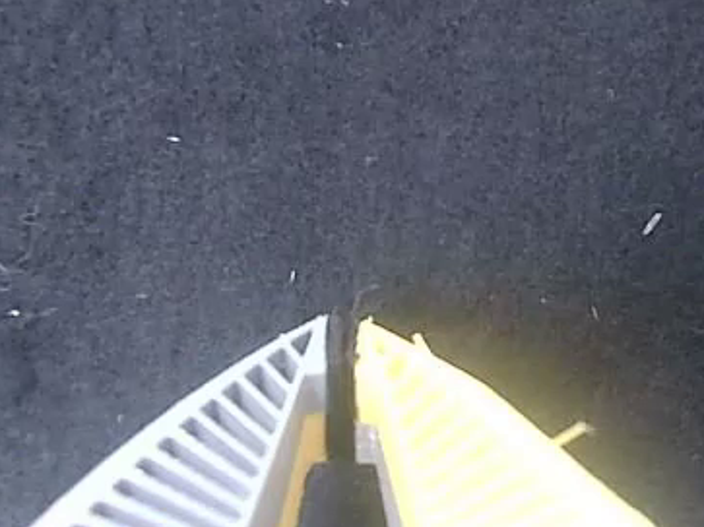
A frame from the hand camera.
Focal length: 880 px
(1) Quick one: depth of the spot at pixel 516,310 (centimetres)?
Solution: Roughly 13.4 cm.
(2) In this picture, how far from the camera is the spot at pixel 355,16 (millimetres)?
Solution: Roughly 137 mm.
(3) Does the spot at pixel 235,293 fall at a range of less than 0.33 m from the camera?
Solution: Yep.
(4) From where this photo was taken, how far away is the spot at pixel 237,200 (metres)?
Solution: Roughly 0.136 m.
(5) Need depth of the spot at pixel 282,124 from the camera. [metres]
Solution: Roughly 0.136 m.
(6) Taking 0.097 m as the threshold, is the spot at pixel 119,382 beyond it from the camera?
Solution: Yep.
